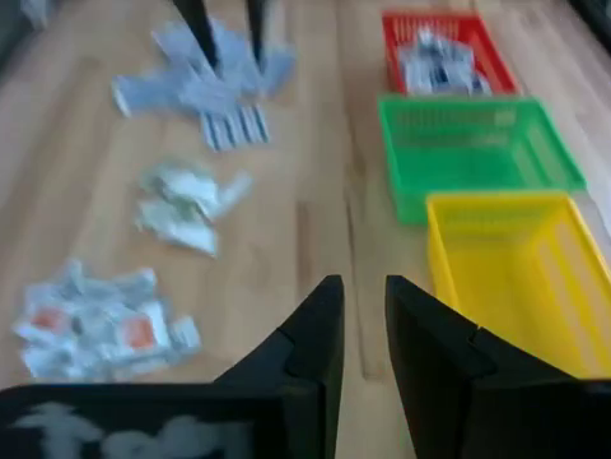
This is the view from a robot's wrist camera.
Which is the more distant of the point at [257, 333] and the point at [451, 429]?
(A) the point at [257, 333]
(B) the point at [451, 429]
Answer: A
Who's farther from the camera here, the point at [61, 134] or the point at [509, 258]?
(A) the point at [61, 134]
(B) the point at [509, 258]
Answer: A
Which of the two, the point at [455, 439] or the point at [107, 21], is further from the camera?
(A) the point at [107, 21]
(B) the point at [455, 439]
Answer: A
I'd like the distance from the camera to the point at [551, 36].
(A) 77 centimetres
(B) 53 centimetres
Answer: B
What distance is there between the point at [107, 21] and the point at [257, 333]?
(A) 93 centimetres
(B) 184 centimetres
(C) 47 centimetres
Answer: C
